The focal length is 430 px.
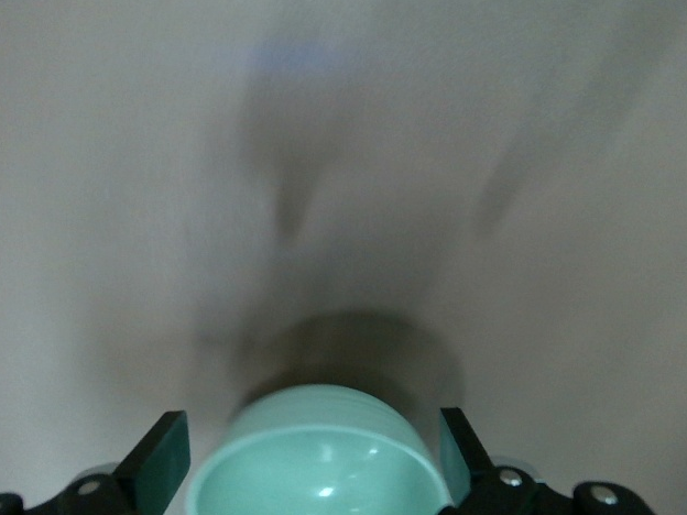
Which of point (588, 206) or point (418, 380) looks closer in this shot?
point (588, 206)

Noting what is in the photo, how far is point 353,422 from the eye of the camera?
0.614 feet

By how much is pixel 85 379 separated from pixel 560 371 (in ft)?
0.885

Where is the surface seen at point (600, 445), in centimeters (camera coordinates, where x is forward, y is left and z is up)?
(26.9, -16.4, -12.0)

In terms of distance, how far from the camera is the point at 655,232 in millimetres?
207

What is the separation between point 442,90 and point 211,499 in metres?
0.214

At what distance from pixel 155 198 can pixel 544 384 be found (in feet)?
0.762

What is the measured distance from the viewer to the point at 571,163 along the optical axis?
19.0 centimetres

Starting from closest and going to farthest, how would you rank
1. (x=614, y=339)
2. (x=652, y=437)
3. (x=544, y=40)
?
(x=544, y=40)
(x=614, y=339)
(x=652, y=437)

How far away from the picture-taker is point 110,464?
0.843 ft

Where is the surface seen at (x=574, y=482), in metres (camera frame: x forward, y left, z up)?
(0.282, -0.155, -0.151)

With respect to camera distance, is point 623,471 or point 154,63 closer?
point 154,63

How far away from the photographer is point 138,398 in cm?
24.3

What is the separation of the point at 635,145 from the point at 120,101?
0.223 metres

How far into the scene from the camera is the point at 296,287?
215 millimetres

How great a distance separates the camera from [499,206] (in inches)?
7.81

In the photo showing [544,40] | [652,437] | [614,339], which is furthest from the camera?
[652,437]

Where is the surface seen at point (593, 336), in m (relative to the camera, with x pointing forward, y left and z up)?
(0.233, -0.138, -0.043)

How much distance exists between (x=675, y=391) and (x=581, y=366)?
65 millimetres

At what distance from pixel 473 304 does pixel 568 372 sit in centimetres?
7.7

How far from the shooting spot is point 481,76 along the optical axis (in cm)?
17.4

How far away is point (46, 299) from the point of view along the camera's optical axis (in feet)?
0.704

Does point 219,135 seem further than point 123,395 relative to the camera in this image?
No
